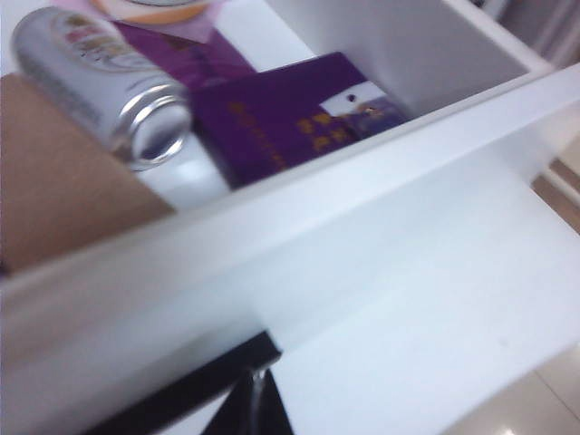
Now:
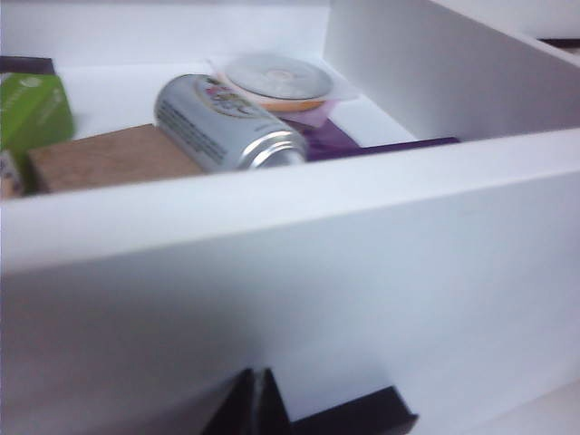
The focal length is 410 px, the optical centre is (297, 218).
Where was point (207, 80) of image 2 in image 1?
[68, 19]
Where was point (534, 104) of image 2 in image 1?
[406, 28]
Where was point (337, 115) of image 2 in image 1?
[225, 23]
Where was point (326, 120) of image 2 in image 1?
[214, 32]
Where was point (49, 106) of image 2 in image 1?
out of view
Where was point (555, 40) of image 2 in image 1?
out of view
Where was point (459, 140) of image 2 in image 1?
[344, 55]
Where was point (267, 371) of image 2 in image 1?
on the gripper
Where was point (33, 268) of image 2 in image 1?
out of view
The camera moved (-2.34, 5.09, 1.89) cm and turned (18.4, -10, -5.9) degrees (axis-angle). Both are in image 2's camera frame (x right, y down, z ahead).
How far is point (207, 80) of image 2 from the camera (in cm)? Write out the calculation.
In image 1: (68, 19)
Lens distortion: small
With the camera's turn undone = (68, 19) rotated by (-18.4, 10, 5.9) degrees = (183, 157)
Shift in y = 157 - 80 = 77 px
Pixels from centre = 157 - 218 = -61 px
Depth = (focal length * move down - pixels from centre * move ahead) / shift = (410 * 5.09 - (-61) * 1.89) / 77 = (2086.9 - (-115.29)) / 77 = 2202.19 / 77 = 28.6 cm
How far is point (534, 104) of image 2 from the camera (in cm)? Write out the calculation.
In image 1: (406, 28)
Lens distortion: small
With the camera's turn undone = (406, 28) rotated by (-18.4, 10, 5.9) degrees = (486, 180)
Shift in y = 180 - 104 = 76 px
Pixels from centre = 180 - 218 = -38 px
Depth = (focal length * move down - pixels from centre * move ahead) / shift = (410 * 5.09 - (-38) * 1.89) / 76 = (2086.9 - (-71.82)) / 76 = 2158.72 / 76 = 28.4 cm
